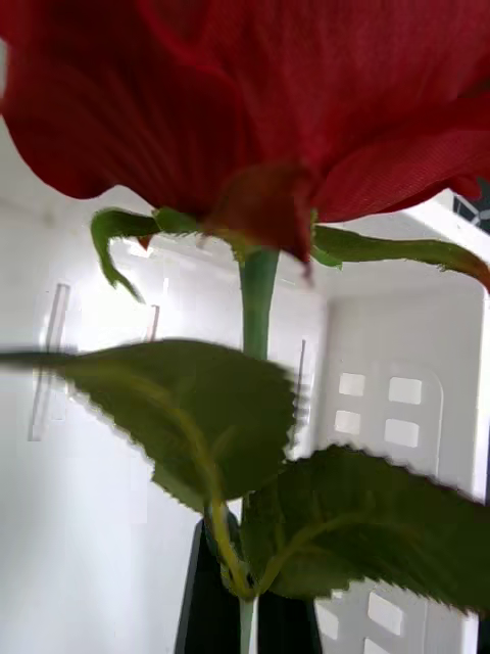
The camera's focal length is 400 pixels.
- the box at (389, 409) / the surface at (74, 302) distance (m): 0.188
- the box at (389, 409) depth (m): 0.241
- the surface at (74, 302) compared to the surface at (312, 403), nearer: surface at (74, 302)
- sensor-to-surface at (26, 467) distance (m): 0.185
- the surface at (346, 435) minus the surface at (57, 550) depth (m): 0.073
- the surface at (389, 638) depth from viewpoint (m): 0.217
